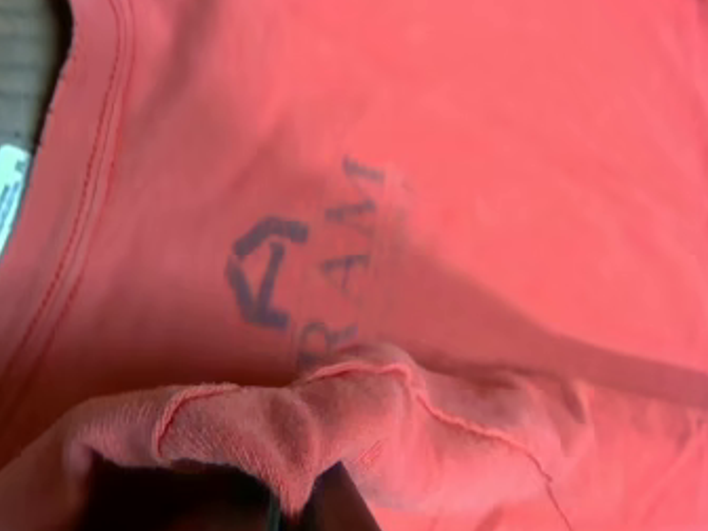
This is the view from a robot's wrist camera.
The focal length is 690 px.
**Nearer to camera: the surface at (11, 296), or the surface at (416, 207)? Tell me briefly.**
That would be the surface at (11, 296).

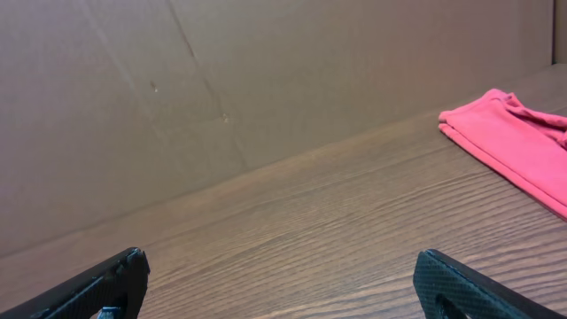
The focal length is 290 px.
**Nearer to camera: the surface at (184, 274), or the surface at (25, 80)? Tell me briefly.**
That would be the surface at (184, 274).

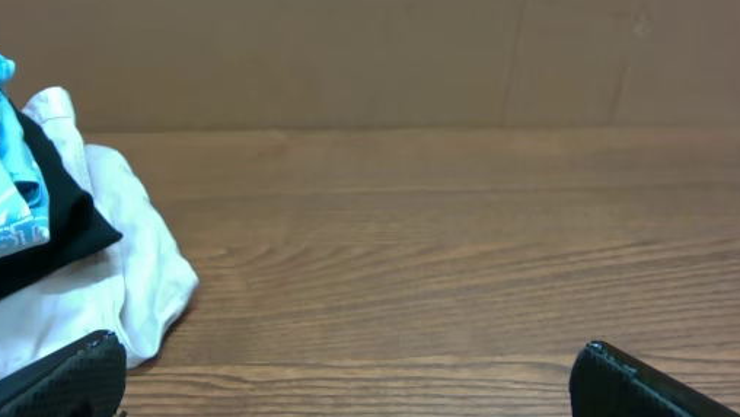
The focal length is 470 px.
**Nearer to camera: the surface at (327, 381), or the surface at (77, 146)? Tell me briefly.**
That would be the surface at (327, 381).

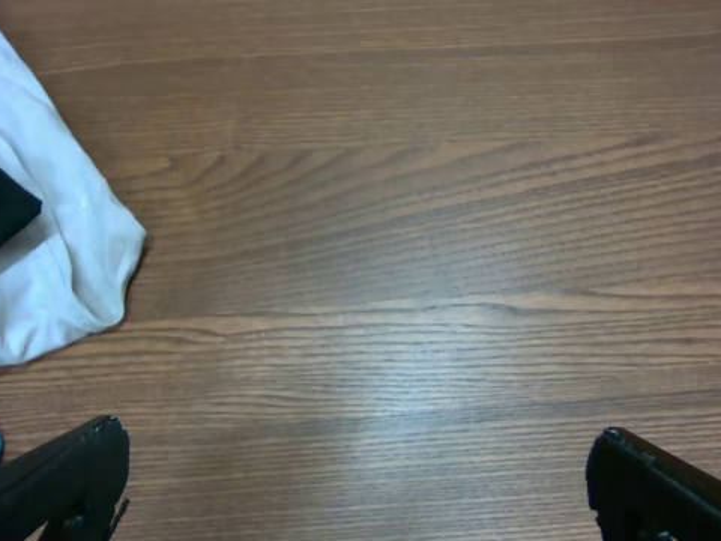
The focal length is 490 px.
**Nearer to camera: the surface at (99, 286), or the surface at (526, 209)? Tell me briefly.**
That would be the surface at (99, 286).

